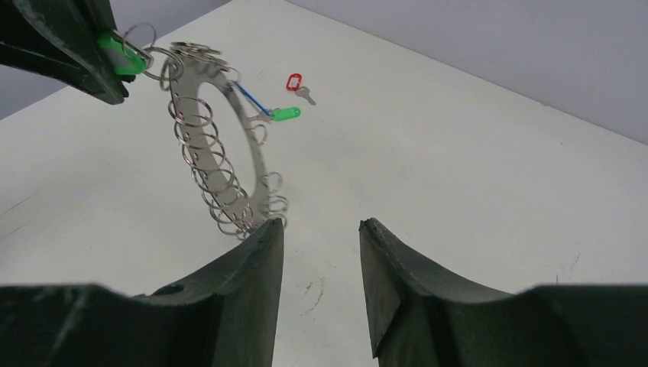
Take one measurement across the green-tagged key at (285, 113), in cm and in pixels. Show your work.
Actual size ≈ 4.8 cm
Edges: (271, 116), (300, 110)
Size in pixels = √((300 - 271)² + (116 - 110)²) = 30 px
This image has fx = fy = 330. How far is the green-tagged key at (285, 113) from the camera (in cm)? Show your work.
Distance from the camera = focal length · actual size / size in pixels = 330 · 4.8 / 30 = 52.8 cm
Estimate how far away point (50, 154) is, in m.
0.502
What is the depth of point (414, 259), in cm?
9.5
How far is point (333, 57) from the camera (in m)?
0.626
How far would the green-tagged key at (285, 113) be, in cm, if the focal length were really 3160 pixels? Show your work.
Distance from the camera = focal length · actual size / size in pixels = 3160 · 4.8 / 30 = 505.6 cm
